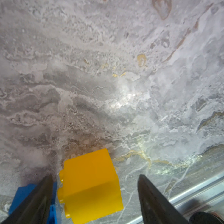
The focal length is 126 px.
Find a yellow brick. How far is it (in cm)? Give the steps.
Position in the image: (90, 184)
Edge pixels: (58, 198), (117, 176)
Span in the image = √((117 - 58)² + (198 - 176)²) = 63 px
Physical span ≈ 4.3 cm
Depth = focal length · physical span / span in the image = 126 · 4.3 / 63 = 8.6 cm
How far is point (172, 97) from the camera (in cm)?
10.9
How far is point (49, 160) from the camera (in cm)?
10.7
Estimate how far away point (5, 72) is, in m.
0.08
